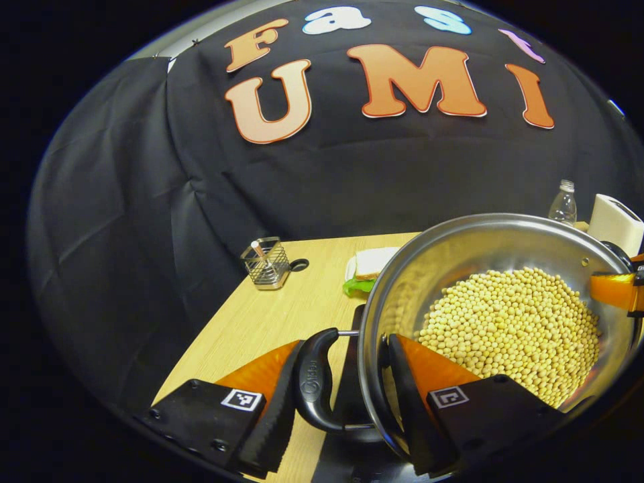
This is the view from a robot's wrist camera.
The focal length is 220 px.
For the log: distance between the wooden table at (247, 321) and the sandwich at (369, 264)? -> around 0.302m
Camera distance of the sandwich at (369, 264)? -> around 0.445m
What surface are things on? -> A light wooden table
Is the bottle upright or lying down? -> Upright
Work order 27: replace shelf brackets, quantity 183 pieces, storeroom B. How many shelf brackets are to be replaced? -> 183 pieces
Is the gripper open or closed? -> The gripper is closed around the pot's handle.
